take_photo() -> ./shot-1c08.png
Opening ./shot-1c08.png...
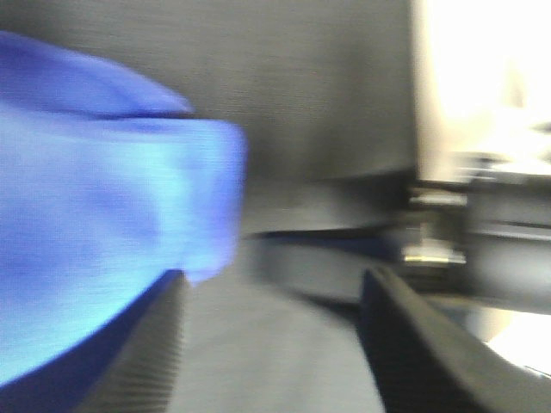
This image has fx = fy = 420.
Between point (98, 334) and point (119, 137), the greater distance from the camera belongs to point (119, 137).
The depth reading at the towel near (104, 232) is 188 millimetres.
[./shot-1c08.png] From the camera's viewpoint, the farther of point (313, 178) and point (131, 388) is point (313, 178).
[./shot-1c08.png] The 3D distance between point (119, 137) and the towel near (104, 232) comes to 43 millimetres.
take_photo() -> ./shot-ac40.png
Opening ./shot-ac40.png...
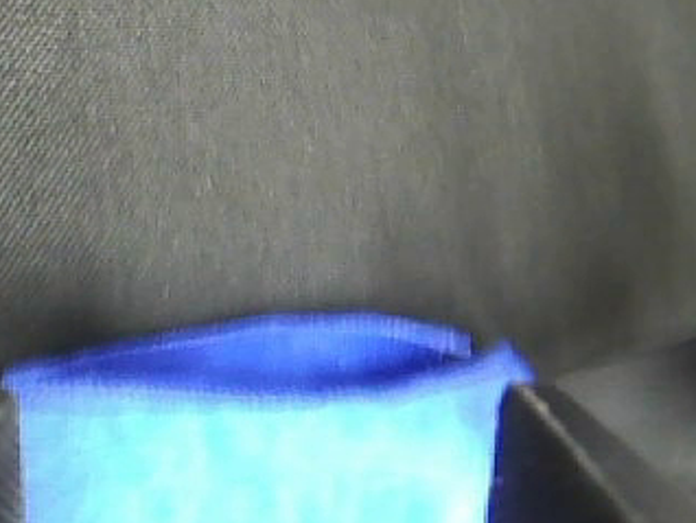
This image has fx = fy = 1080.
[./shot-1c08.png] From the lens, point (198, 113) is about 222 millimetres away.
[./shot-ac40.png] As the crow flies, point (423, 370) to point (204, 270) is 80 millimetres.
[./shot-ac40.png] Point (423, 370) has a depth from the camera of 343 millimetres.
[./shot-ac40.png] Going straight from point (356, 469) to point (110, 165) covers 113 millimetres.
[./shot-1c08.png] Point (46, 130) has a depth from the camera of 167 millimetres.
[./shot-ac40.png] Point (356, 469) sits 320 millimetres from the camera.
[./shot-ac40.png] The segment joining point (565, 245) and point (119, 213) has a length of 182 millimetres.
